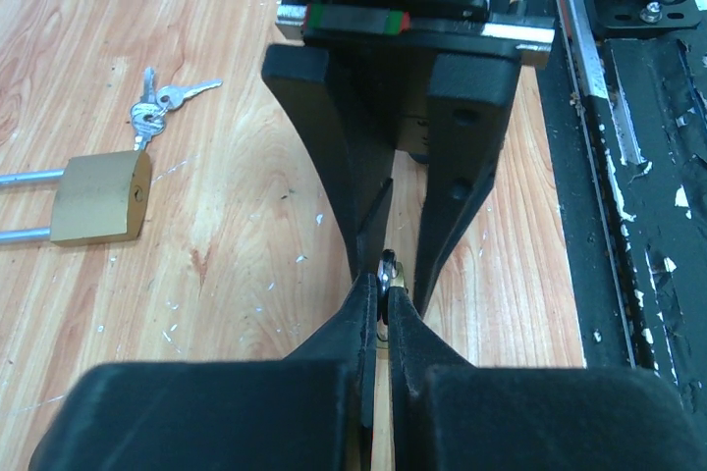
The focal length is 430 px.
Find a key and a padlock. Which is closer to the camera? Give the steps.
Key: pixel (146, 112), depth ~ 27.6 cm
Padlock: pixel (99, 205), depth ~ 23.5 cm
Depths: 23.5 < 27.6
Answer: padlock
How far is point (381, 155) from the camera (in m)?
0.18
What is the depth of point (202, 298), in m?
0.23
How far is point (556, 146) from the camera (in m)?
0.26
